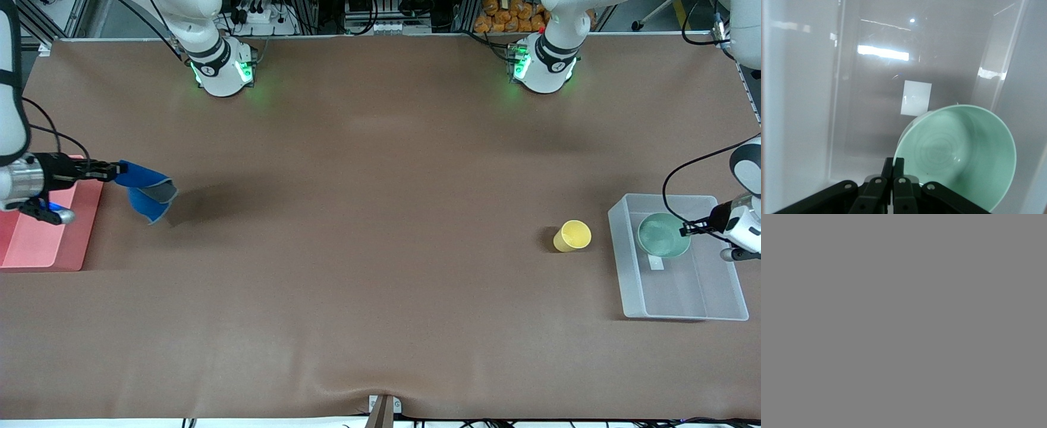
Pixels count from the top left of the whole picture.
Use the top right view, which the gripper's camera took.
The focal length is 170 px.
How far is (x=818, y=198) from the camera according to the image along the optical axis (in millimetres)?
97

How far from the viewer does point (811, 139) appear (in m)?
0.199

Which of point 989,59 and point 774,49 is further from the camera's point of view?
point 989,59

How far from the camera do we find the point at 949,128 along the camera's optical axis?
0.216m

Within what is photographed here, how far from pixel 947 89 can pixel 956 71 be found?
0.084ft

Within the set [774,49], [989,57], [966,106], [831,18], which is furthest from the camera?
[989,57]

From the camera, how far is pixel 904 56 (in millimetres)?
217

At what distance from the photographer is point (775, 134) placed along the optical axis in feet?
0.481

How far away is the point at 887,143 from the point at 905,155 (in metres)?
0.044

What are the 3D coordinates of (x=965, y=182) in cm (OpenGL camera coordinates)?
(7.2, -9.0, -20.9)

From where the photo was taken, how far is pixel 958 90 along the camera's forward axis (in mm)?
227

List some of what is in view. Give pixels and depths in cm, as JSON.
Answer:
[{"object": "white label", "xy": [915, 98], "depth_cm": 22.9}, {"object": "bowl", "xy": [962, 154], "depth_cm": 22.3}]

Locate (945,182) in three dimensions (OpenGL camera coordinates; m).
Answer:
(0.052, -0.095, -0.221)

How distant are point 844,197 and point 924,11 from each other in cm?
20.7

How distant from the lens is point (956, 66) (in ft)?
0.721

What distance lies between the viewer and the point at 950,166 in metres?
0.226

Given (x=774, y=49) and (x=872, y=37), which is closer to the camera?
(x=774, y=49)

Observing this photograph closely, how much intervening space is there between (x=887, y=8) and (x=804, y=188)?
23.3cm
